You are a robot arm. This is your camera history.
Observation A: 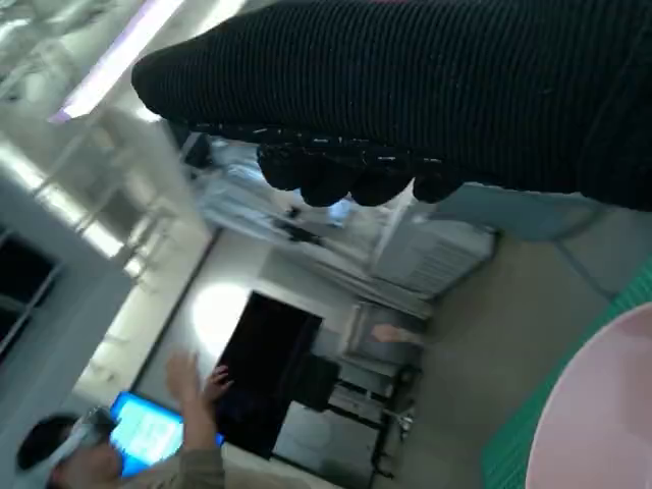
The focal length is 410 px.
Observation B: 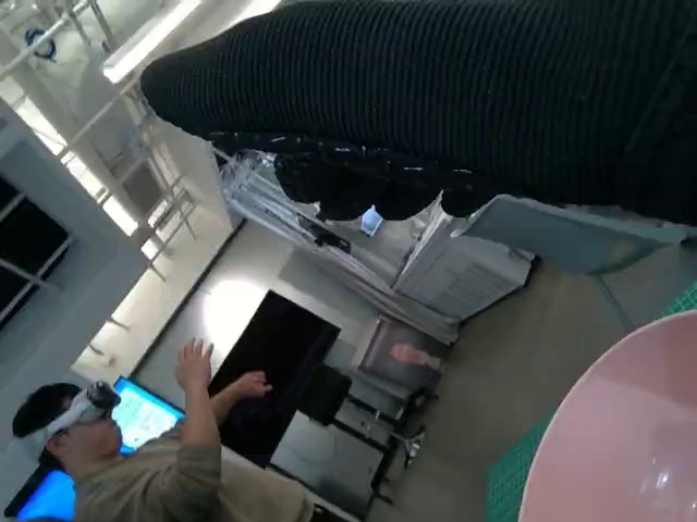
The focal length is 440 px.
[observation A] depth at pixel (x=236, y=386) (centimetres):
338
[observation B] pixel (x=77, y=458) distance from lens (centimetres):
105
